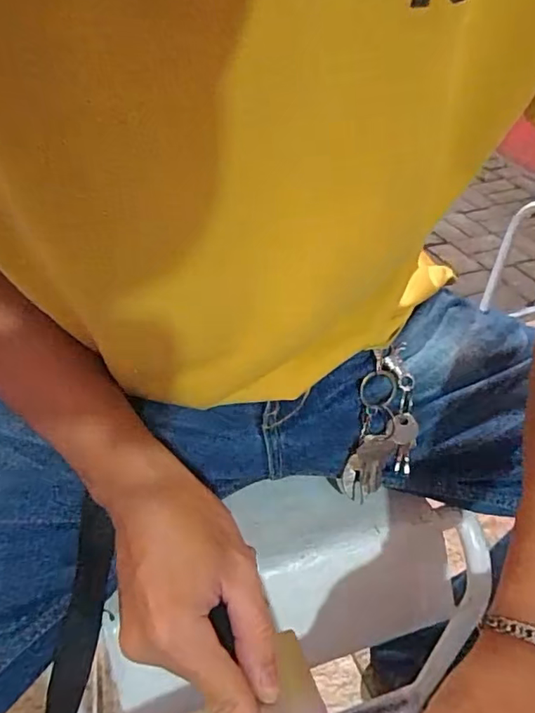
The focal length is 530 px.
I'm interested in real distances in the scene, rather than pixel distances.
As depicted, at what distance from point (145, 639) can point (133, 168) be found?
213 mm

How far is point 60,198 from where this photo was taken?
223 mm

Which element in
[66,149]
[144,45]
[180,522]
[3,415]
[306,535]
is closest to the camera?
[144,45]

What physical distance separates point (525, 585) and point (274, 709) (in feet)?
0.453

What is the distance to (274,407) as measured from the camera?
0.364m

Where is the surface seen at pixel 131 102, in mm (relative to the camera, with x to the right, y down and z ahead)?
(-51, -95, 197)

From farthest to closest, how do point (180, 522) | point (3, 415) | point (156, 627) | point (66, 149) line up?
1. point (3, 415)
2. point (180, 522)
3. point (156, 627)
4. point (66, 149)

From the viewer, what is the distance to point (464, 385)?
0.417 metres

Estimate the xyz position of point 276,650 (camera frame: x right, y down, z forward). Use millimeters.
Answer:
(5, 151, 270)

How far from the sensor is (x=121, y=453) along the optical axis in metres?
0.285

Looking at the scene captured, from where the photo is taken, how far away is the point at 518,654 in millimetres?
251

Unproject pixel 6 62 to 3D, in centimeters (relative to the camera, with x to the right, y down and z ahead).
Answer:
(-9.3, -10.5, 18.8)

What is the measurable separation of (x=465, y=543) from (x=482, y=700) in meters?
0.220

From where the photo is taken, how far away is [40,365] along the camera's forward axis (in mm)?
314

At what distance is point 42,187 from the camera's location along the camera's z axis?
0.220 meters

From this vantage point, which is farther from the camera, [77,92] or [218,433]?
[218,433]

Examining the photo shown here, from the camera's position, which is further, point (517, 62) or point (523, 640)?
point (523, 640)

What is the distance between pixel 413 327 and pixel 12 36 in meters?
0.318

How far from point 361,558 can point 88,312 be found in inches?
11.03

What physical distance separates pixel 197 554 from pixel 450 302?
0.299m

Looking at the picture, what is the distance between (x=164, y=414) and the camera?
0.372m

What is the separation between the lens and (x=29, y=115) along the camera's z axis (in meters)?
0.200
